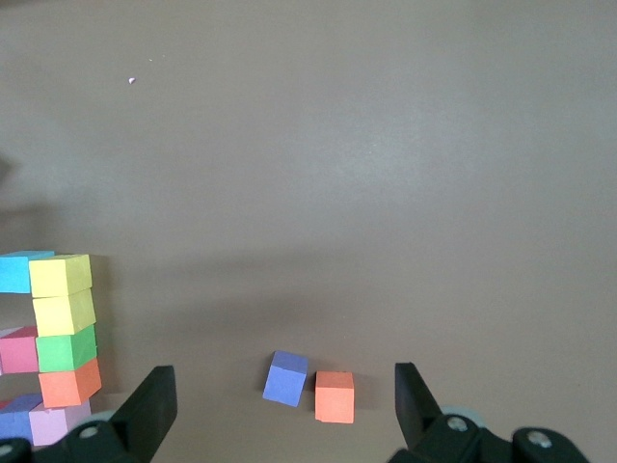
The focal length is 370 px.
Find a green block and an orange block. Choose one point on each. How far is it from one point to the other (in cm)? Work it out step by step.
Green block: pixel (65, 352), depth ≈ 59.6 cm
Orange block: pixel (335, 385), depth ≈ 60.7 cm
Difference across the image ≈ 43.9 cm
Depth difference = 60.7 - 59.6 = 1.1 cm
Straight-line distance = sqrt(difference across the image^2 + depth difference^2) = sqrt(43.9^2 + 1.1^2) = 43.9 cm
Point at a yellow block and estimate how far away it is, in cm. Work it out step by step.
Location: (59, 275)
Edges: (58, 255), (62, 295)
Apparent size = sqrt((62 - 58)^2 + (295 - 255)^2) = 40 px
True size ≈ 6.4 cm
Depth = focal length * true size / apparent size = 370 * 6.4 / 40 = 59.2 cm
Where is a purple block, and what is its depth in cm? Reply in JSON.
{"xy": [50, 423], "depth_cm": 60.4}
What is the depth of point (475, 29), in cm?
59.1
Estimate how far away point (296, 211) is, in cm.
62.6
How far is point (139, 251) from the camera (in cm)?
64.1
